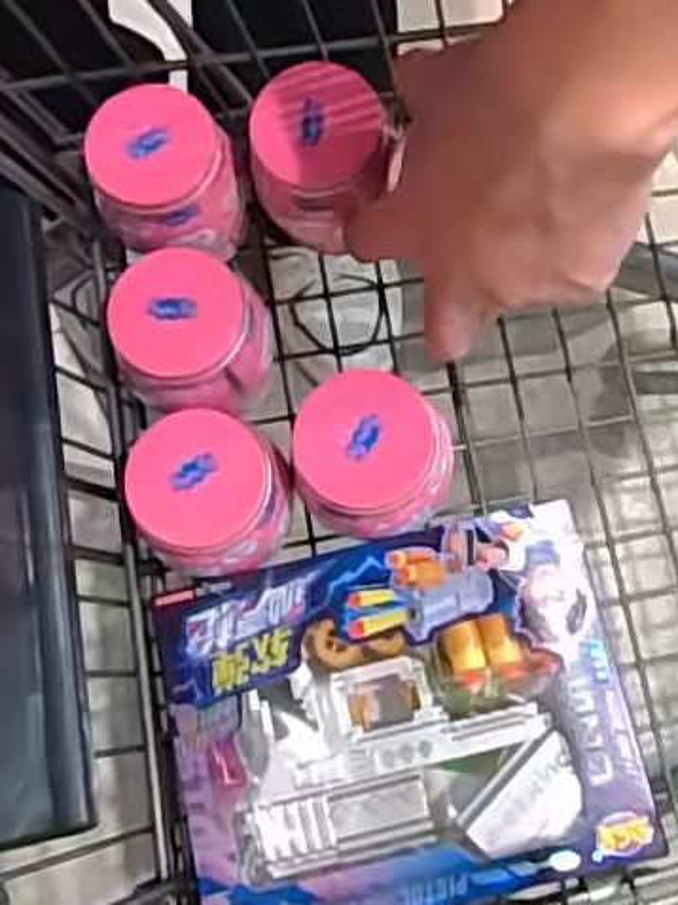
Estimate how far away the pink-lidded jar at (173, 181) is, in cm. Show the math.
Edges: (158, 83), (158, 249)
Actual size ≈ 7.2 cm
Size in the image = 249 - 83 = 166 px
Focal length ≈ 1070 px
Distance = focal length × actual size / size in the image = 1070 × 7.2 / 166 = 46.4 cm
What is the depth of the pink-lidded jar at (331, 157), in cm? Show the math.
Edges: (323, 61), (323, 253)
Actual size ≈ 8.2 cm
Size in the image = 253 - 61 = 192 px
Distance = focal length × actual size / size in the image = 1070 × 8.2 / 192 = 45.7 cm
